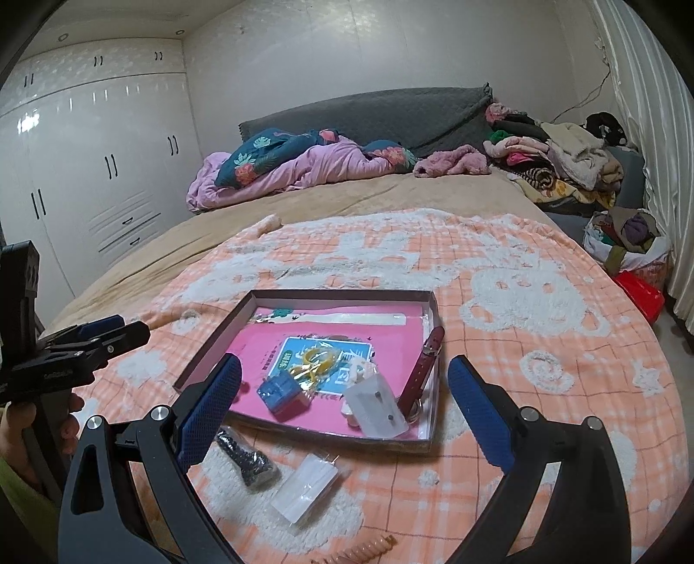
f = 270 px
(1) Is the surface at (346,207) at a shallower depth than the surface at (376,246)? Yes or no?
Solution: no
(2) I need to know: is the surface at (391,324) over 70 cm from the camera? Yes or no?
Solution: no
(3) What's the distance between the surface at (481,404) and the surface at (391,324) (cm)?
Solution: 29.3 cm
(4) Camera distance of the surface at (481,404) (cm)?
Solution: 8.0 cm
